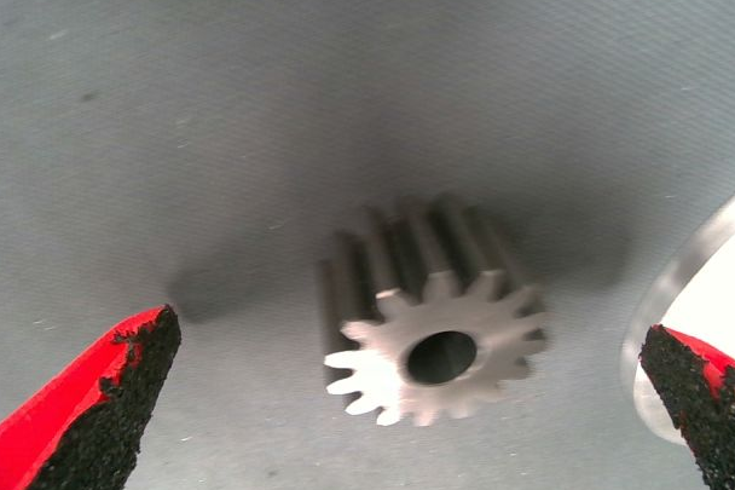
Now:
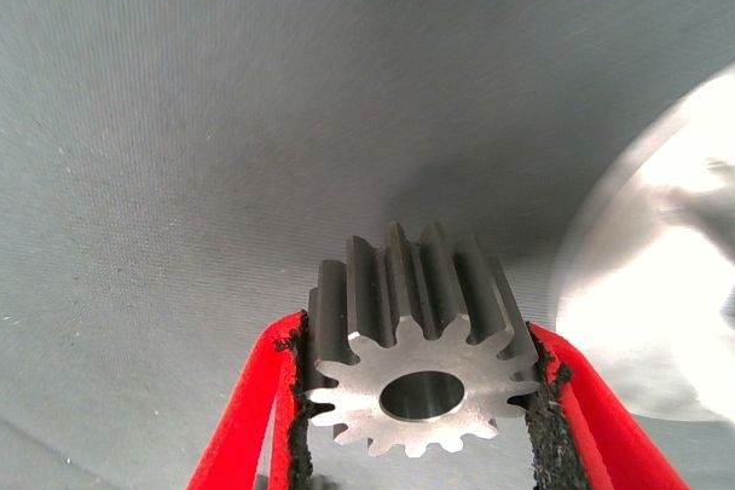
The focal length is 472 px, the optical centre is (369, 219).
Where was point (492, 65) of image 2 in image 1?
[666, 85]
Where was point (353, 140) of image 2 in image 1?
[509, 148]
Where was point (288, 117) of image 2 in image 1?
[452, 114]
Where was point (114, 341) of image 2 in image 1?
hidden
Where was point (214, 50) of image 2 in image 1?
[400, 25]
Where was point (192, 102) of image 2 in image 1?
[354, 82]
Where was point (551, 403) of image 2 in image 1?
on the gripper
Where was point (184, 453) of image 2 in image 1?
[198, 489]
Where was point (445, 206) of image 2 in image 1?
[571, 226]
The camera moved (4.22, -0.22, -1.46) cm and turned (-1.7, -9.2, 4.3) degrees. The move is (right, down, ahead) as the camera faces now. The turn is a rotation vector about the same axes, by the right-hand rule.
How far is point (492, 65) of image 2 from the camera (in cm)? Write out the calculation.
Same point in image 1: (666, 85)
Lens distortion: small
With the camera's turn undone = (666, 85) rotated by (1.7, 9.2, -4.3) degrees = (775, 24)
Shift in x = 775 - 492 = 283 px
Pixels from centre = 775 - 369 = 406 px
Depth = (focal length × move right - pixels from centre × move ahead) / shift = (472 × 4.22 - 406 × (-1.46)) / 283 = (1991.84 - (-592.76)) / 283 = 2584.6 / 283 = 9.1 cm
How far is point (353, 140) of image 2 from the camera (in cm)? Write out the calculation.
Same point in image 1: (509, 148)
Lens distortion: small
With the camera's turn undone = (509, 148) rotated by (1.7, 9.2, -4.3) degrees = (590, 115)
Shift in x = 590 - 353 = 237 px
Pixels from centre = 590 - 369 = 221 px
Depth = (focal length × move right - pixels from centre × move ahead) / shift = (472 × 4.22 - 221 × (-1.46)) / 237 = (1991.84 - (-322.66)) / 237 = 2314.5 / 237 = 9.8 cm
